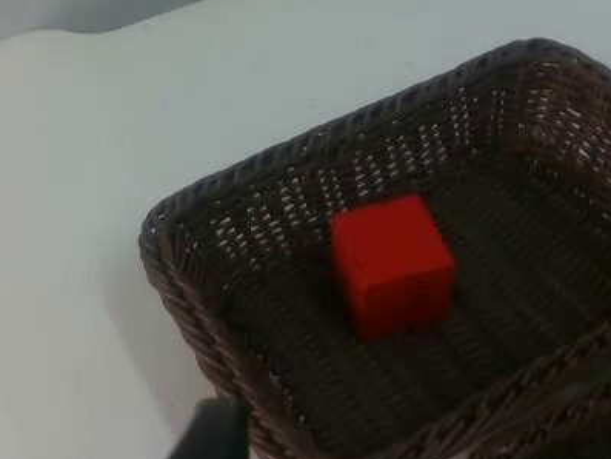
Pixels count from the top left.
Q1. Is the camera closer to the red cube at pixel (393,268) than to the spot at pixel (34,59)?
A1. Yep

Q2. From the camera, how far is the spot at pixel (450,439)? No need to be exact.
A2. 42 cm

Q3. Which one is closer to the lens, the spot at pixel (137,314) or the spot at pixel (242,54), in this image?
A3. The spot at pixel (137,314)

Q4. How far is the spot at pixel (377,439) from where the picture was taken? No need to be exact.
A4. 47 cm

